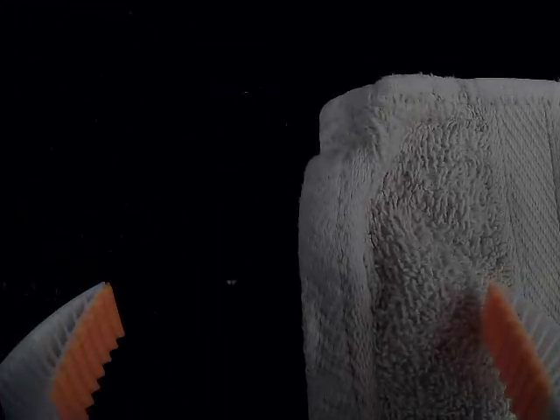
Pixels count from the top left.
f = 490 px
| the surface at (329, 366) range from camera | 10.9 cm. |
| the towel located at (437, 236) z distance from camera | 11.8 cm. |
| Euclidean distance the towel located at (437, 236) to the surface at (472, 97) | 4.1 cm. |
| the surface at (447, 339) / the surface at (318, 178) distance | 5.2 cm. |
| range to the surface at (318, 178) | 11.6 cm. |
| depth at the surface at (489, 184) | 12.2 cm. |
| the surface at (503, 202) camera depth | 12.3 cm. |
